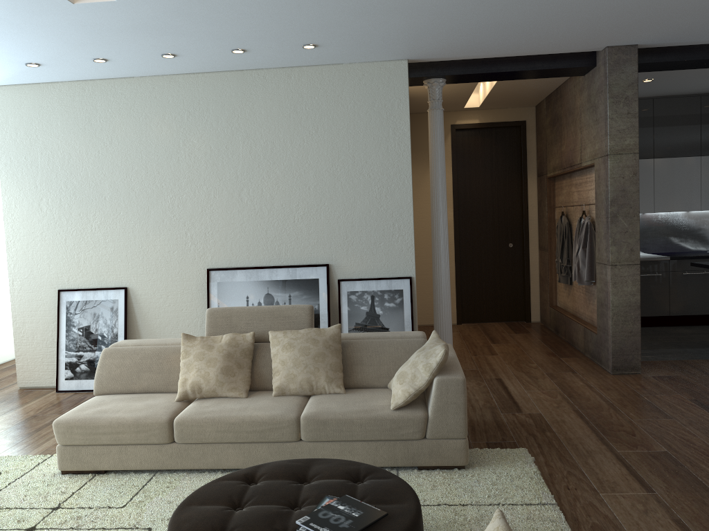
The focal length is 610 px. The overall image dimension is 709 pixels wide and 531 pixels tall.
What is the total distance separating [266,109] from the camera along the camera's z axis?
19.0 feet

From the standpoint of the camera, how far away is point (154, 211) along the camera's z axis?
5.93 m

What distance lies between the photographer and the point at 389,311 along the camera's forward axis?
227 inches

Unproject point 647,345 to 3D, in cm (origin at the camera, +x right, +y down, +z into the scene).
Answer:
(329, 90, 688)

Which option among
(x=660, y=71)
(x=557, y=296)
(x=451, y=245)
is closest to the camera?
(x=660, y=71)

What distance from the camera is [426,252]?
8.67m

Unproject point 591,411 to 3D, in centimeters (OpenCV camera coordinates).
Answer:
(181, 112, 469)

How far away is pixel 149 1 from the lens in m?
3.95

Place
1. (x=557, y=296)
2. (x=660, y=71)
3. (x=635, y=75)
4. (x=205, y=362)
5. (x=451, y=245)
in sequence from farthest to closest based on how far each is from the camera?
(x=451, y=245), (x=557, y=296), (x=660, y=71), (x=635, y=75), (x=205, y=362)

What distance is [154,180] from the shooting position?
5.91m

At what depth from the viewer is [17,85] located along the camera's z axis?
594cm

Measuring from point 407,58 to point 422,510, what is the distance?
400cm

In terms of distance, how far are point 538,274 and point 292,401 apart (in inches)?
218

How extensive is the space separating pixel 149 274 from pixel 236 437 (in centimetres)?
276

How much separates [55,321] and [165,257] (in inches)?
51.7

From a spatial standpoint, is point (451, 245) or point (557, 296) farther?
point (451, 245)

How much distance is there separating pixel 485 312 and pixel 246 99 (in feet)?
15.4

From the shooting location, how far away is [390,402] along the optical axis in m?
3.82

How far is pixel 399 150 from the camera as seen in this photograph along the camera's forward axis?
5713 mm

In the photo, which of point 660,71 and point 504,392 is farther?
point 660,71

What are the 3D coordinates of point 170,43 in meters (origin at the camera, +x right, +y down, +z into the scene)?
(-1.46, -1.76, 4.86)

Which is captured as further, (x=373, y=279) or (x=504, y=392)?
(x=373, y=279)

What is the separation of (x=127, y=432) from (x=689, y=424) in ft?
12.5
